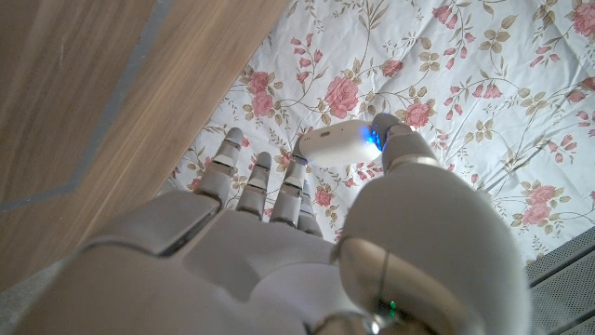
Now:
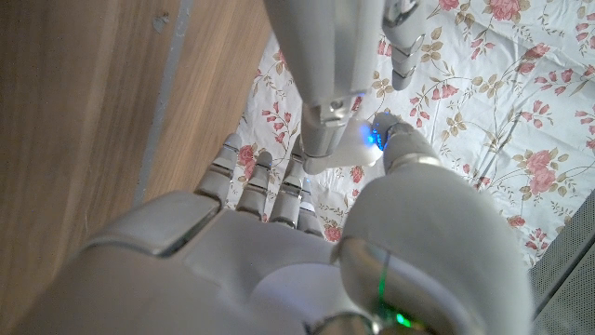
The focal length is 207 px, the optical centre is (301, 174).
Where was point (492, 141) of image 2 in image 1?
[509, 160]
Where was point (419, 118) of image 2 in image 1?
[452, 110]
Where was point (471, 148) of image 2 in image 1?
[488, 160]
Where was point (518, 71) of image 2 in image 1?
[567, 97]
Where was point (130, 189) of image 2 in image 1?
[126, 45]
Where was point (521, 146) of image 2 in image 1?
[533, 174]
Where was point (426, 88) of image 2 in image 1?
[471, 81]
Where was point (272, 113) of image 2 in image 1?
[303, 46]
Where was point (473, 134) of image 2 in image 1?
[495, 146]
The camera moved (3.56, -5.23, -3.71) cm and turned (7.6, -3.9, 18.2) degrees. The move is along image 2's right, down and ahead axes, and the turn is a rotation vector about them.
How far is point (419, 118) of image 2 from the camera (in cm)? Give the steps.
Same point in image 1: (452, 110)
Lens distortion: small
With the camera's turn undone = (452, 110) rotated by (-7.6, 3.9, -18.2) degrees = (443, 91)
Parallax in y = 91 - 118 = -27 px
Pixels from centre = 91 - 174 = -83 px
Depth = (focal length * move down - pixels from centre * move ahead) / parallax = (207 * (-5.23) - (-83) * (-3.71)) / (-27) = (-1082.61 - 307.93) / (-27) = -1390.54 / (-27) = 51.5 cm
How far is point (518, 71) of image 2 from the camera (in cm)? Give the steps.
Same point in image 1: (567, 97)
Lens distortion: small, but non-square pixels can throw off triangulation
Depth by eye: about 46.5 cm
